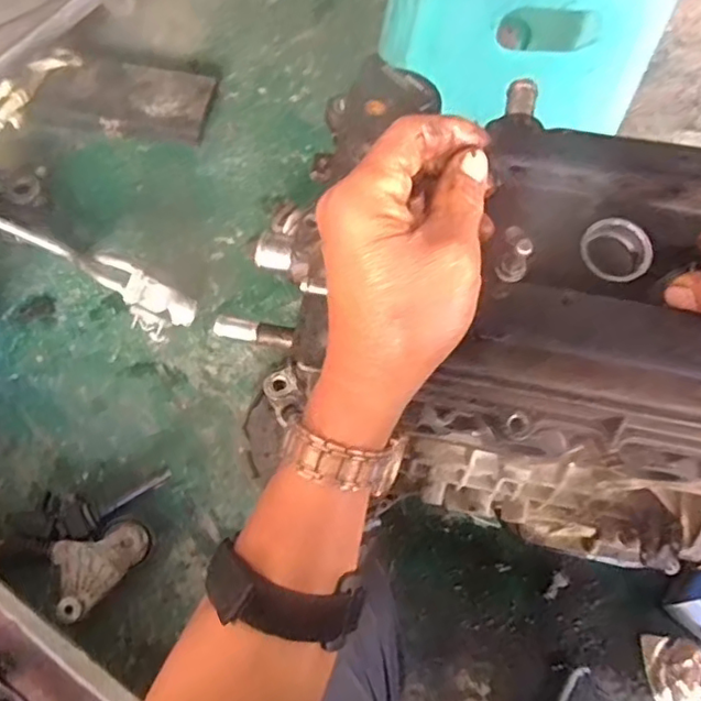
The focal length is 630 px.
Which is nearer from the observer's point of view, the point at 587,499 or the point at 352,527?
the point at 352,527

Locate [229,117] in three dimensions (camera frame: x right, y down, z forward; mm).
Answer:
(-224, -422, 1160)

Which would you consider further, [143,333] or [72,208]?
[72,208]

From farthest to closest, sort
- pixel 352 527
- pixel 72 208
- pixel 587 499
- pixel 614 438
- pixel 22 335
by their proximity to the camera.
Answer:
pixel 72 208, pixel 22 335, pixel 587 499, pixel 614 438, pixel 352 527

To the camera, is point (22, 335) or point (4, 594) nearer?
point (4, 594)

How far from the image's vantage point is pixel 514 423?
37.2 cm

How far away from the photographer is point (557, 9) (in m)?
0.78

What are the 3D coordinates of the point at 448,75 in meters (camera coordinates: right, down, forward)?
(0.124, -0.357, 0.860)

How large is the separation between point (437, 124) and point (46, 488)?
2.515ft

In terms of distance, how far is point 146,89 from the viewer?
3.669ft

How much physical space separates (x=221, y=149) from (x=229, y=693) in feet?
3.33

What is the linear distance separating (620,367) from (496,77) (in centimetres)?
61.7

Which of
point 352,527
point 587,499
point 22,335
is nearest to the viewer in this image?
point 352,527

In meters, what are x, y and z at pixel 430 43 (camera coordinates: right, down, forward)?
(0.098, -0.385, 0.831)

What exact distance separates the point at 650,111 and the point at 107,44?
3.414ft

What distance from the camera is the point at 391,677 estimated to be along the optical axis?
432 mm

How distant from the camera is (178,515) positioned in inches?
33.01

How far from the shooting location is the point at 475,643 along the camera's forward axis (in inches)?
31.37

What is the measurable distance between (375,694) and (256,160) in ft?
2.99

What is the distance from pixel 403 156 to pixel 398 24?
0.75 m

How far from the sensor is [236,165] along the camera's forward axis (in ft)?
3.62

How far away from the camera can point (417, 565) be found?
840 mm

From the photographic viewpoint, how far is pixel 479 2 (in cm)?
76.9
